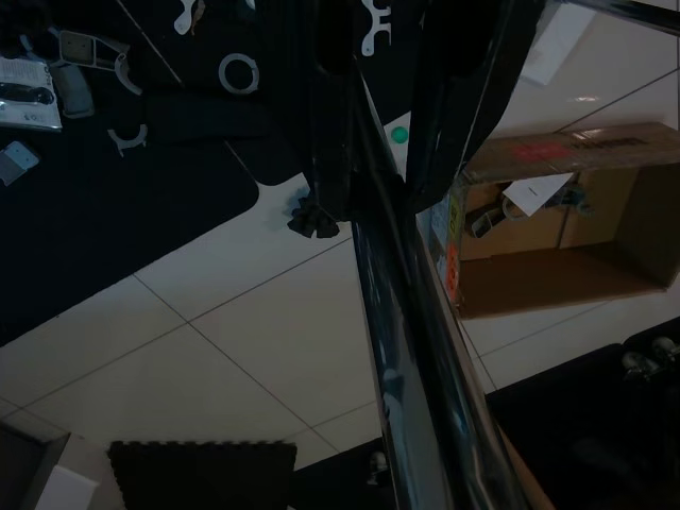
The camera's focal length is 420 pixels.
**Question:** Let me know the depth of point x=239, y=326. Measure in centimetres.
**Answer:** 95.4 cm.

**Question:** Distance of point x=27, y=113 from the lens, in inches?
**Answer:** 25.1 in.

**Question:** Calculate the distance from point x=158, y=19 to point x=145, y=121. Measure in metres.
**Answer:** 0.149 m.

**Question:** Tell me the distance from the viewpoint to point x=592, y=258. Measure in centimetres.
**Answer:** 88.6 cm.

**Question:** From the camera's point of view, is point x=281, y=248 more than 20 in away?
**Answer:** Yep.

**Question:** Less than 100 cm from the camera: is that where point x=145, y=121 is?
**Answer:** Yep.

